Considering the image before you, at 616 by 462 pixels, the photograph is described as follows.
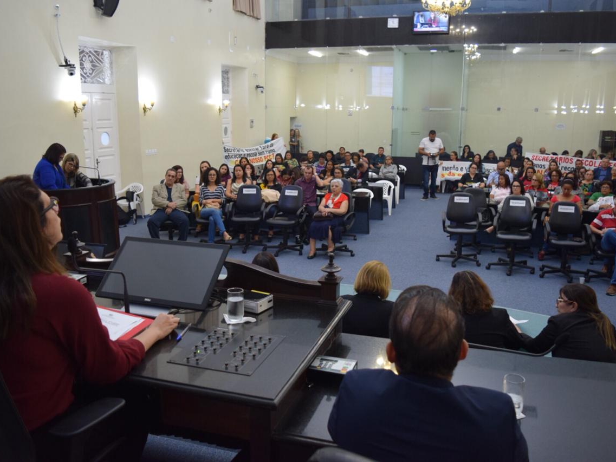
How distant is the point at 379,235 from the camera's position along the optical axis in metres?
9.19

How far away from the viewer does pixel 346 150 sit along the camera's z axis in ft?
51.9

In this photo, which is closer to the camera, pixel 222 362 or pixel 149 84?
pixel 222 362

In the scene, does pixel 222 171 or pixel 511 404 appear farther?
pixel 222 171

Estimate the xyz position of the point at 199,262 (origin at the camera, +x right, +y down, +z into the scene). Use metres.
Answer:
(-0.47, 0.14, 2.52)

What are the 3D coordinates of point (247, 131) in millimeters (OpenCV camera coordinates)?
(-1474, -2429, 14231)

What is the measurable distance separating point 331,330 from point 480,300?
4.31 ft

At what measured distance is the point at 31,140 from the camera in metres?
7.88

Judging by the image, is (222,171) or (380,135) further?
(380,135)

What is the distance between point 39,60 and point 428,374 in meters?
8.08

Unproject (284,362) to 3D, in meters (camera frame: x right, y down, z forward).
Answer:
(-0.08, 0.45, 1.99)

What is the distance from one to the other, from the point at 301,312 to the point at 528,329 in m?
3.29

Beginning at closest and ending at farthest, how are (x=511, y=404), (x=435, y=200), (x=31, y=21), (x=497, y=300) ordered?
(x=511, y=404), (x=497, y=300), (x=31, y=21), (x=435, y=200)

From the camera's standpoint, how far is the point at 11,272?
1.70 meters

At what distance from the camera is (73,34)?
853 centimetres

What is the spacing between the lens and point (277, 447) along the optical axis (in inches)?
73.9

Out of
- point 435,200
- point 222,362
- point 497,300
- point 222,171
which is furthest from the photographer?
point 435,200

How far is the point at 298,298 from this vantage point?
104 inches

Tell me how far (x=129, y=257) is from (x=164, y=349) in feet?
2.26

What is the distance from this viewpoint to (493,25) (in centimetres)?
1318

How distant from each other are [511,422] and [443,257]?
6612 millimetres

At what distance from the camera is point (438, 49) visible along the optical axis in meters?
14.7

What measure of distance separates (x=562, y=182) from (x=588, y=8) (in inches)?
259
